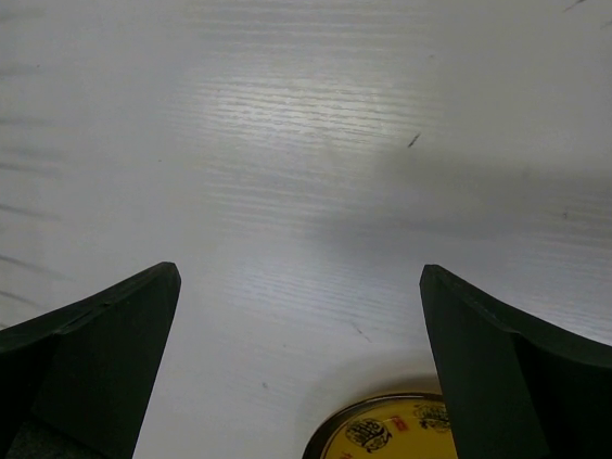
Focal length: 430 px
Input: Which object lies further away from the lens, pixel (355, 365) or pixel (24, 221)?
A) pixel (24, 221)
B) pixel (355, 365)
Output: A) pixel (24, 221)
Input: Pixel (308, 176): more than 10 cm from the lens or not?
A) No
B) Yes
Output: B) Yes
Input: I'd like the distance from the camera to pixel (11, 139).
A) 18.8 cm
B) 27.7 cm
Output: B) 27.7 cm
